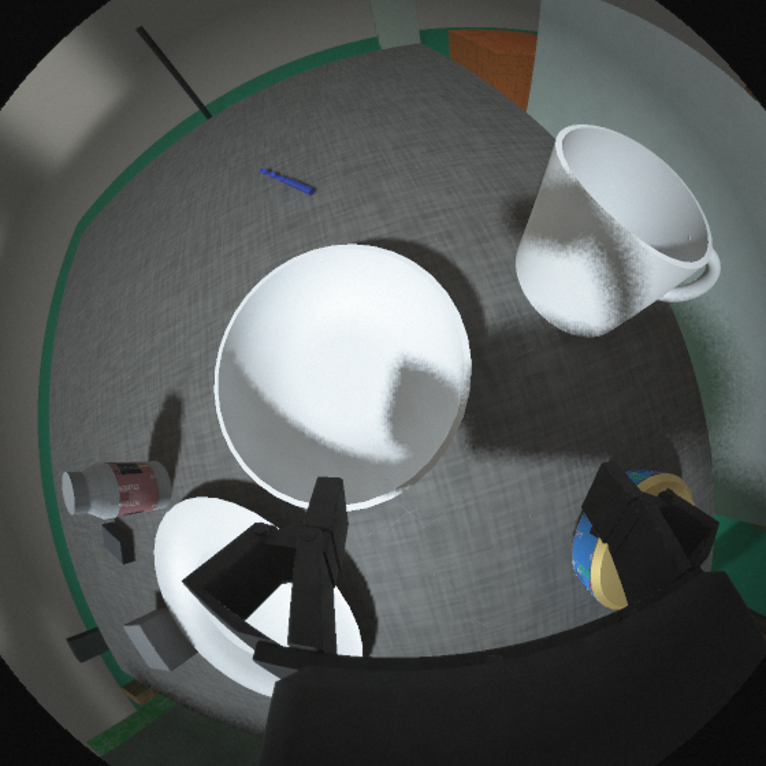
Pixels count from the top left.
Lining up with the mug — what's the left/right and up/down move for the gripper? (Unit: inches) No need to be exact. 2 inches right; 4 inches up
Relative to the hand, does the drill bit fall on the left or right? left
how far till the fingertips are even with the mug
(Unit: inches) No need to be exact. 1 inch
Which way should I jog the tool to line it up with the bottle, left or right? left
